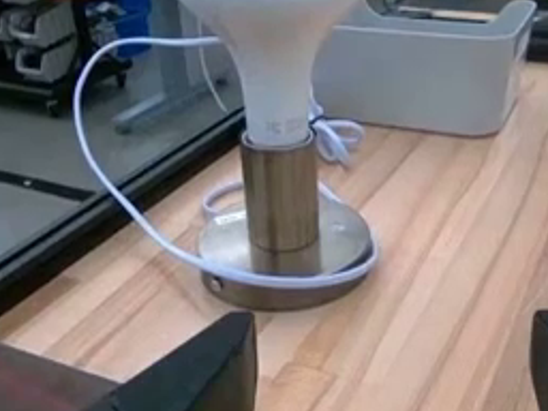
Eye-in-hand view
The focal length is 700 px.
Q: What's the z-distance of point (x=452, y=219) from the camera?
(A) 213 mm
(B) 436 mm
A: (B)
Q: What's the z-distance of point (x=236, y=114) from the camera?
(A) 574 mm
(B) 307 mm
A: (A)
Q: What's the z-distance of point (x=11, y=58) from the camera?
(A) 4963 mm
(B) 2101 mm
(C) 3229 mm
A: (C)
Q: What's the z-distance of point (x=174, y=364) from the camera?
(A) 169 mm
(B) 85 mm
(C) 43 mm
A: (B)
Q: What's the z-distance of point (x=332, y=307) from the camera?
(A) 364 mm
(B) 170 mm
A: (A)
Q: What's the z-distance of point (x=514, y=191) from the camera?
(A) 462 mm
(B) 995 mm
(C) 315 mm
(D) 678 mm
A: (A)
